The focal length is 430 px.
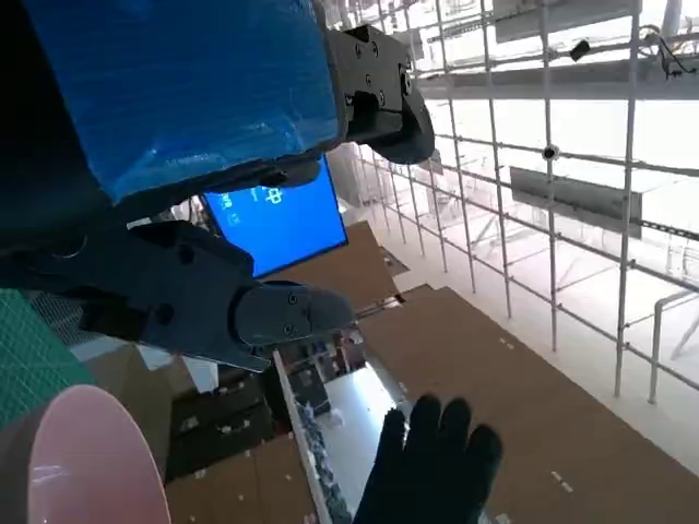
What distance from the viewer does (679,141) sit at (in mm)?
2319

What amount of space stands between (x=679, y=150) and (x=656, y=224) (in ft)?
1.553

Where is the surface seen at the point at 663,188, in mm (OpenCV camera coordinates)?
(1861, -452, 2502)

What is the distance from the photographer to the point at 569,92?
2763mm

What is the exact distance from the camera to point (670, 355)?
2672mm

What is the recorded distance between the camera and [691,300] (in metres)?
2.565

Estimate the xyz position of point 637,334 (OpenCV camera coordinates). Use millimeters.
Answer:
(1949, 471, 2860)

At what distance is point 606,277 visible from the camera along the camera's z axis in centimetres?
303.3

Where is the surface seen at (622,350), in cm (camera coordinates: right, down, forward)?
(187.1, 59.0, 290.1)

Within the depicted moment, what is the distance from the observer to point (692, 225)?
242.7 cm

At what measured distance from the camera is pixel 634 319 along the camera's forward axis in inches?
113.03

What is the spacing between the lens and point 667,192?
248.7 cm

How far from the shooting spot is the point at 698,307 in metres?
2.565

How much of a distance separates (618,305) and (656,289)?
269 millimetres
